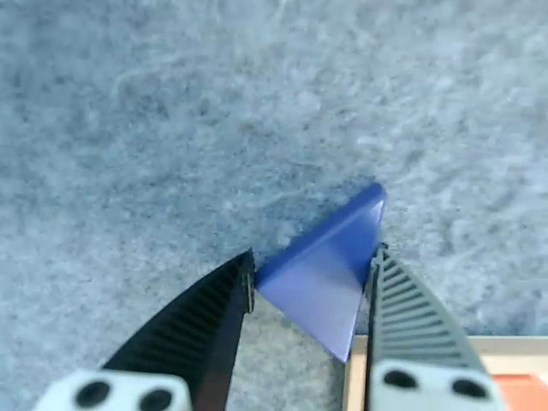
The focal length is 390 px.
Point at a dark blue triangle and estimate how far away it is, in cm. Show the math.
Position in the image: (321, 279)
Endpoints: (281, 251), (366, 274)
Span in the image = sqrt((366 - 281)^2 + (274 - 251)^2) = 88 px
Real span: about 2.6 cm
Depth = focal length * real span / span in the image = 390 * 2.6 / 88 = 11.5 cm
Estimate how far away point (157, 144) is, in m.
0.10
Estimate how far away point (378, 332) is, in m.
0.09
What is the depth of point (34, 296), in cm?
13.4
